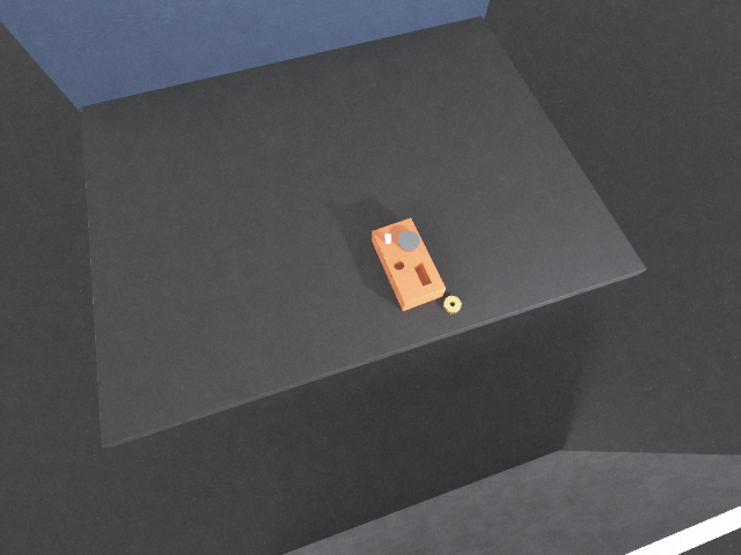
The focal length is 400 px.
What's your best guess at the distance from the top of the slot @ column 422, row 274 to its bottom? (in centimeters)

2.3

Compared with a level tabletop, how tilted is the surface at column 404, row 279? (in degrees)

0

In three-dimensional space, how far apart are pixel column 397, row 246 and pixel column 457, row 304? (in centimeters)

15.8

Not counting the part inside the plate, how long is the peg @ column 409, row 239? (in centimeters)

1.0

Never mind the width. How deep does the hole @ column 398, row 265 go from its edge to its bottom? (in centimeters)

2.0

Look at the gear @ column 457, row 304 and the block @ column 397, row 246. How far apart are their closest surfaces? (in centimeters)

0.8

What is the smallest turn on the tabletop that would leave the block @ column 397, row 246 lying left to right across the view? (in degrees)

69

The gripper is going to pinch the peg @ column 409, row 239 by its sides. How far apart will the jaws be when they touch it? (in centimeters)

4.1

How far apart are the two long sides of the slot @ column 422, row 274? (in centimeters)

1.8

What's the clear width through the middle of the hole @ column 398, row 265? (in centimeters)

1.9

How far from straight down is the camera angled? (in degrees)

23

